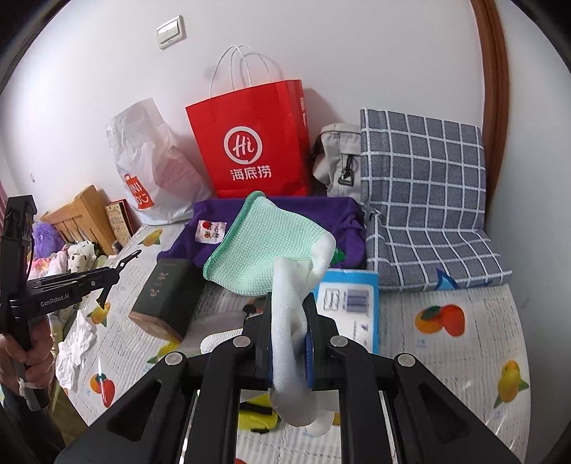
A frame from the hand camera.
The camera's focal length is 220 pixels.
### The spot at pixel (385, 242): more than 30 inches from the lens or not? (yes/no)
no

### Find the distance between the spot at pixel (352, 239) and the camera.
About 0.341 metres.

